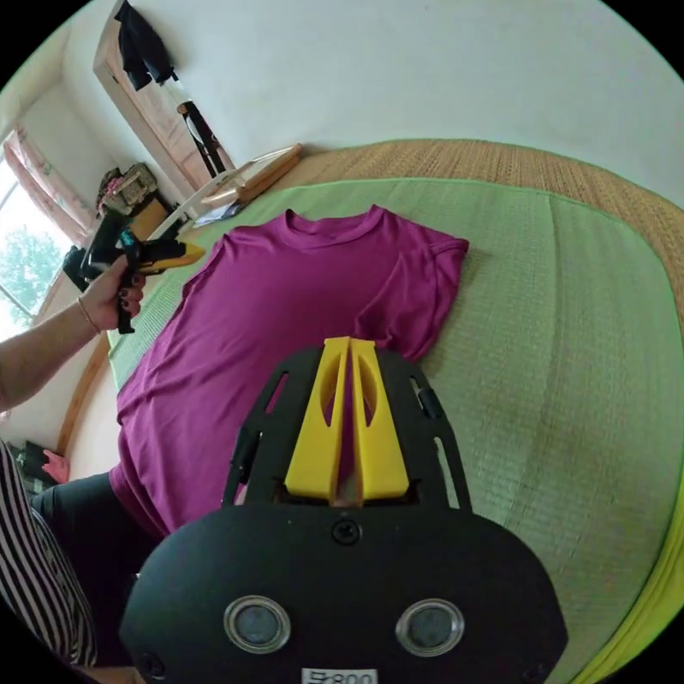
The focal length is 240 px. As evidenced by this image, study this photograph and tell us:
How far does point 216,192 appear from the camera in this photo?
3.083ft

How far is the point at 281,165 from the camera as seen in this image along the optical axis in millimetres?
857

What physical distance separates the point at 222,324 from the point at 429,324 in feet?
1.239

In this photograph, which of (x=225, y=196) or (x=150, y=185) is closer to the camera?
(x=225, y=196)

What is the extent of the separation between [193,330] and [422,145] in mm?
885

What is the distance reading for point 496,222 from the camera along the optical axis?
354 millimetres

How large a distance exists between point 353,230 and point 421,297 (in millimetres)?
221

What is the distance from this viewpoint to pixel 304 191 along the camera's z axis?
2.240ft

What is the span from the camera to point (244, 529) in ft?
0.139

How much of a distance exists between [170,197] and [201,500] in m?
3.184

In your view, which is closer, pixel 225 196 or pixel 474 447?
pixel 474 447

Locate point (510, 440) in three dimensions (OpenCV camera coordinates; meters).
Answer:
(0.170, 0.098, 0.195)

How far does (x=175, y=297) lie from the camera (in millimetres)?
623

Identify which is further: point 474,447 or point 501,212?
point 501,212

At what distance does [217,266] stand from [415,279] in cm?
52.7

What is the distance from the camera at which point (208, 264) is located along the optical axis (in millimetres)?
599

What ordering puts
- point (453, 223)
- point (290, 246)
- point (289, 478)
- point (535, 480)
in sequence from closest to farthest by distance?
1. point (289, 478)
2. point (535, 480)
3. point (453, 223)
4. point (290, 246)

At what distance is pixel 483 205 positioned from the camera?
389 mm

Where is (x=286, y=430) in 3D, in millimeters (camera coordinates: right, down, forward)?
(-18, 29, 74)

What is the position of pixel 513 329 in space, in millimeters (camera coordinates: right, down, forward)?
(210, -17, 253)

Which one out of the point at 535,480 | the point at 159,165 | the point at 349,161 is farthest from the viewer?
the point at 159,165

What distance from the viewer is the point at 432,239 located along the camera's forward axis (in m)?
0.368

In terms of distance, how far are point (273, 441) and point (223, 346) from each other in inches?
15.27
